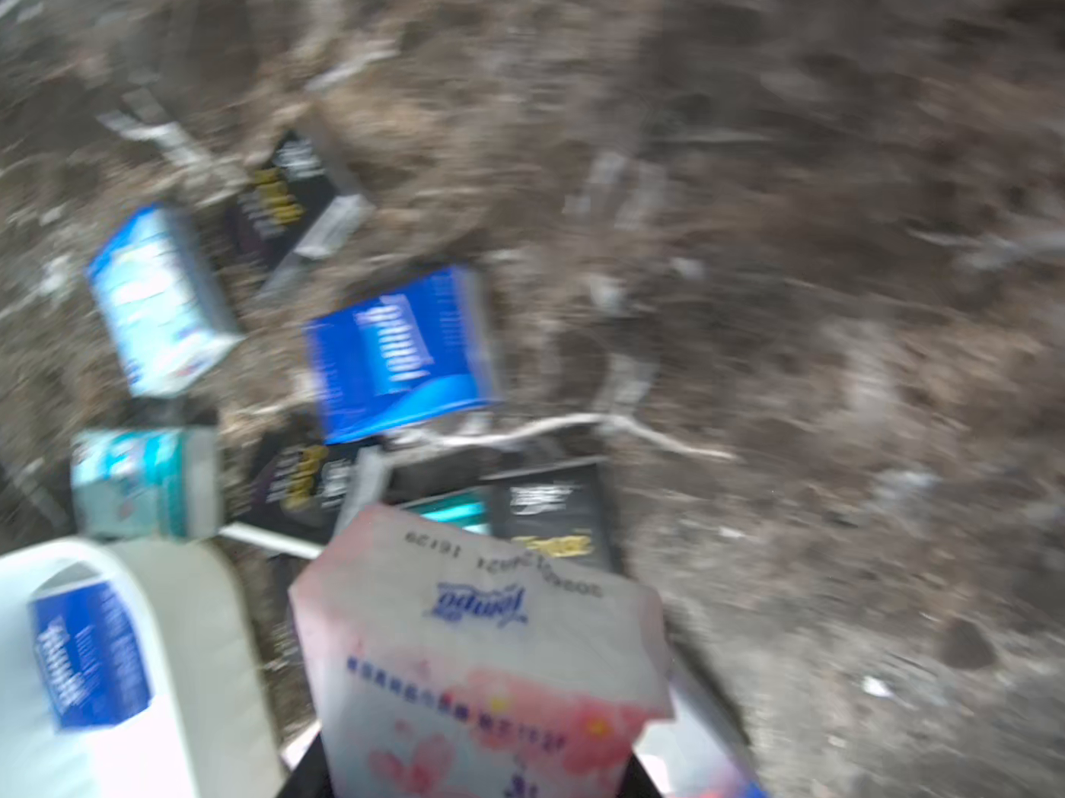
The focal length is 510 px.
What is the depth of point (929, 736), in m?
0.180
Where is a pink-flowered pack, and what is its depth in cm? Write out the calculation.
Location: (479, 675)
Opposite edges: (310, 689), (669, 689)
Size in the image = 669 - 310 = 359 px
Physical size ≈ 4.5 cm
Distance from the camera = focal length · physical size / size in the image = 510 · 4.5 / 359 = 6.4 cm
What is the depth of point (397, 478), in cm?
24.5
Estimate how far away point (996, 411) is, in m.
0.168
